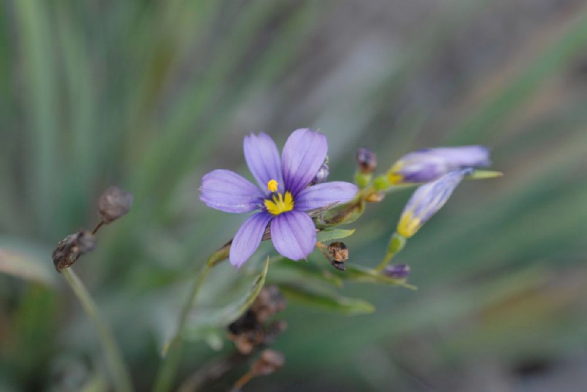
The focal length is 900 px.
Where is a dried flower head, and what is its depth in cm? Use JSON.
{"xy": [256, 320], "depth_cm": 14.0}
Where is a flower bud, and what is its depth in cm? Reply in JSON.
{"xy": [437, 163], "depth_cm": 13.2}
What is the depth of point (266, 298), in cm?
13.8
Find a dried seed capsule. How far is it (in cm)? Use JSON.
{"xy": [73, 249], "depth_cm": 11.7}
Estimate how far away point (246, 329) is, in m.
0.14
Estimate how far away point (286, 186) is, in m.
0.13
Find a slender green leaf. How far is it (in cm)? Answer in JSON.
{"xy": [226, 311], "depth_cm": 13.7}
